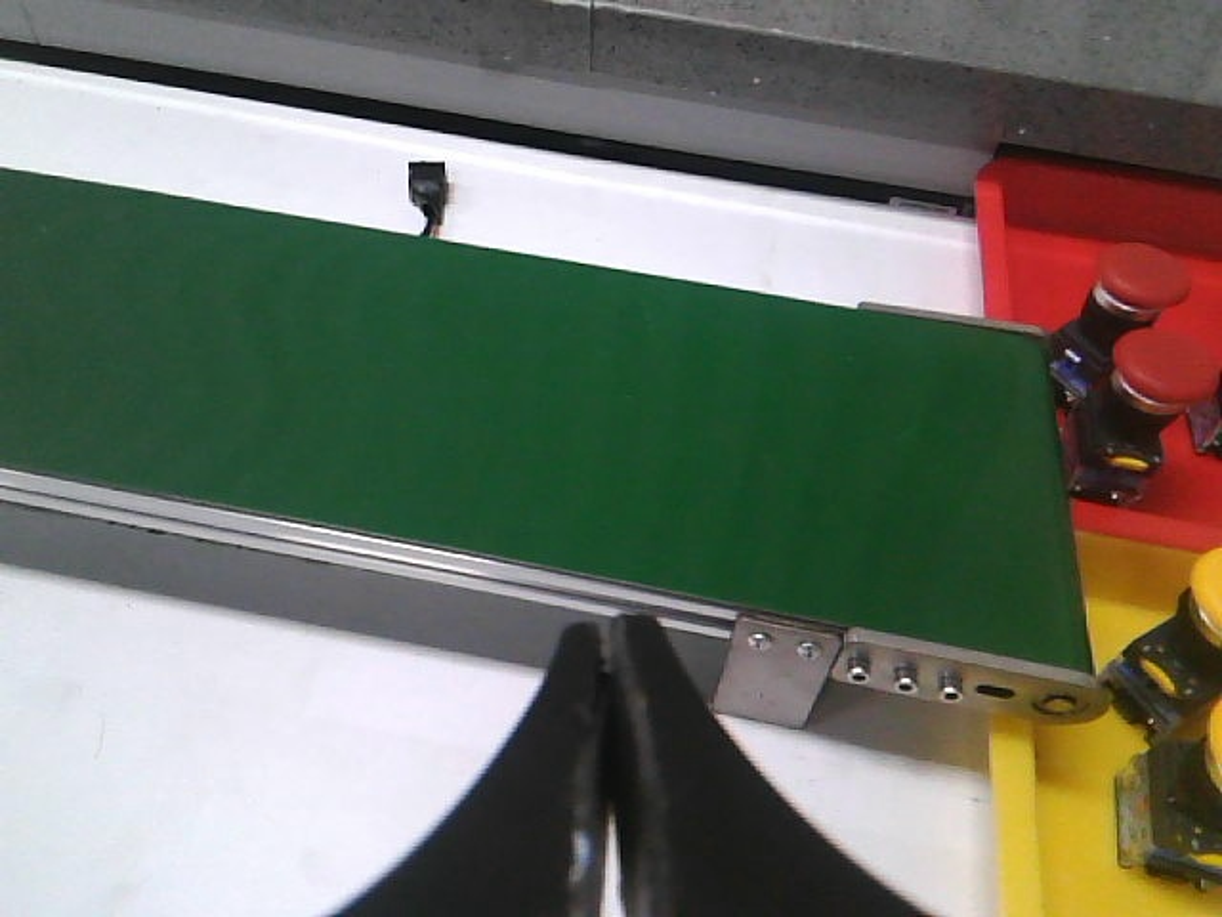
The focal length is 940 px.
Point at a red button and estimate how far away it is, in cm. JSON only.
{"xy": [1138, 272], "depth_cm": 39.6}
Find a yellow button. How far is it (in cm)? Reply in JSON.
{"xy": [1207, 572], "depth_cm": 30.5}
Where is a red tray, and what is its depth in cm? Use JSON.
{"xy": [1045, 211], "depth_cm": 52.1}
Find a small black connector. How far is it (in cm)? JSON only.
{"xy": [426, 176], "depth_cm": 52.0}
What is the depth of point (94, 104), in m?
0.575
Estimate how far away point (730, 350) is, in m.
0.368
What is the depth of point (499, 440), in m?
0.335
